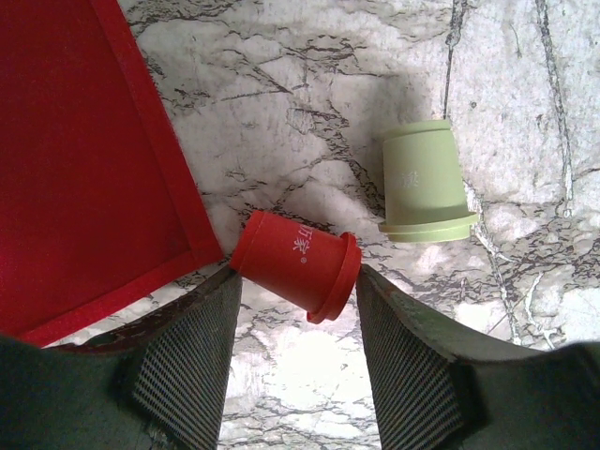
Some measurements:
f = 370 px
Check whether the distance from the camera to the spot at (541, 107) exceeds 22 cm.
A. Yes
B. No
B

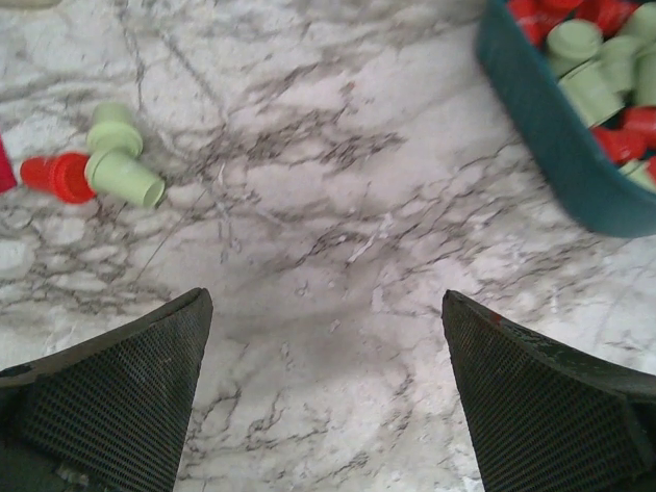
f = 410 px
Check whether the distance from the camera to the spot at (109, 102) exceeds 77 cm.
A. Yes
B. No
B

